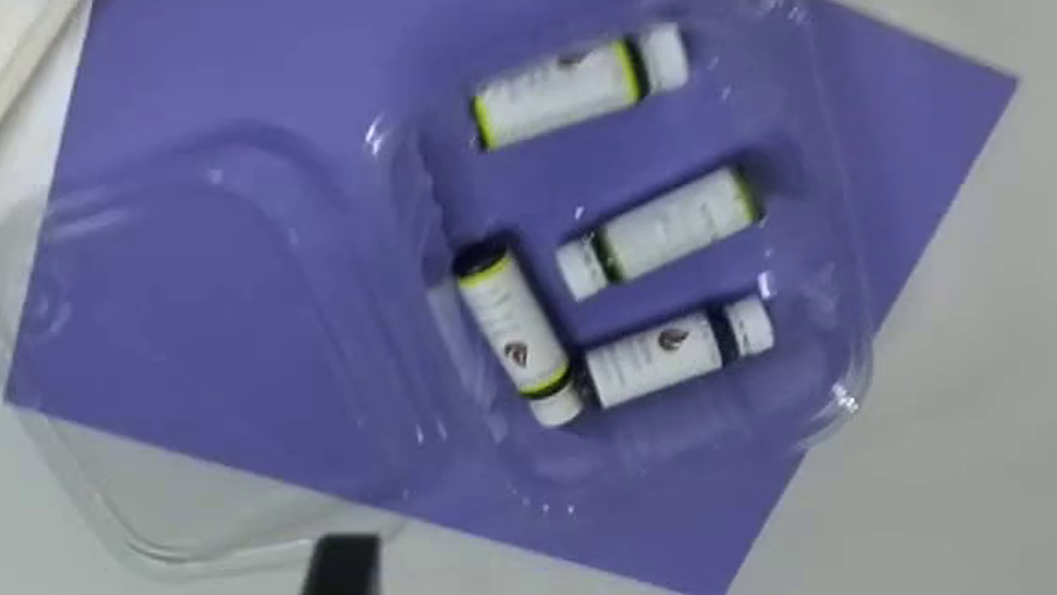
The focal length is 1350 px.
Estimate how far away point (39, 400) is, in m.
0.55
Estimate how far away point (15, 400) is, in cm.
54.3
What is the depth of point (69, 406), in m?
0.55
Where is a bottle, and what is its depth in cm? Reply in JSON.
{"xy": [698, 210], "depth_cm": 50.3}
